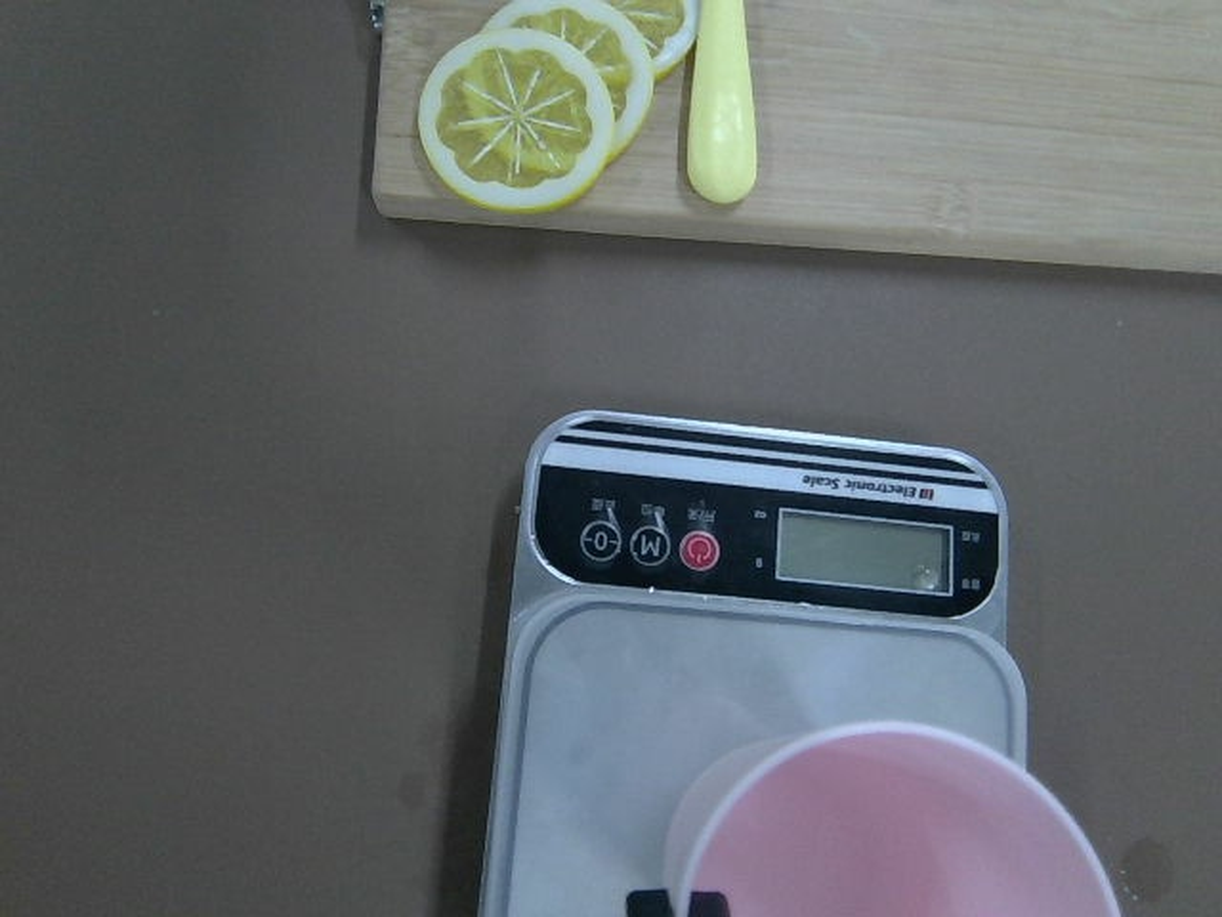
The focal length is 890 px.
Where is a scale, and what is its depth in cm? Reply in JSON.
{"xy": [732, 587], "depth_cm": 25.8}
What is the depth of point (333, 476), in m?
0.272
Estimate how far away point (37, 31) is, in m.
0.284
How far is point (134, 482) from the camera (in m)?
0.265
